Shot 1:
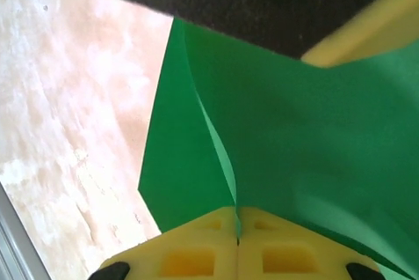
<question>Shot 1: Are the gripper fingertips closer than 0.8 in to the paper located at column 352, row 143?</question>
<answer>No.</answer>
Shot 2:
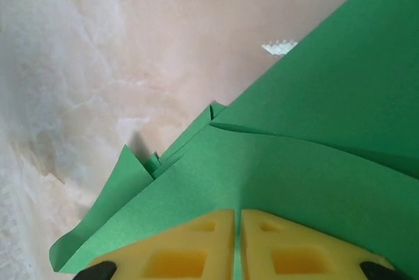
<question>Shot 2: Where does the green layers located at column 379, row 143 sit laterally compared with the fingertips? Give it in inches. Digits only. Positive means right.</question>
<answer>1.0</answer>
